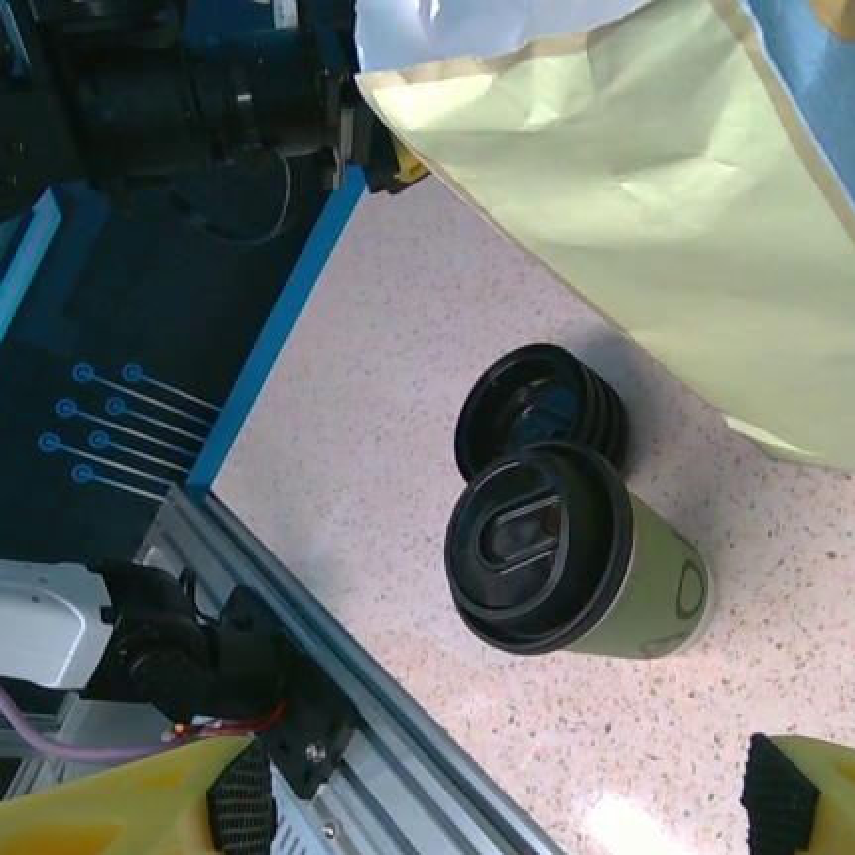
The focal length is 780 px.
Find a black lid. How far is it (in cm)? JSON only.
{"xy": [538, 546], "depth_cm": 30.0}
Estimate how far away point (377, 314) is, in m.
0.652
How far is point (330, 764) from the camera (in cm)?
50.9
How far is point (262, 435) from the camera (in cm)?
71.7
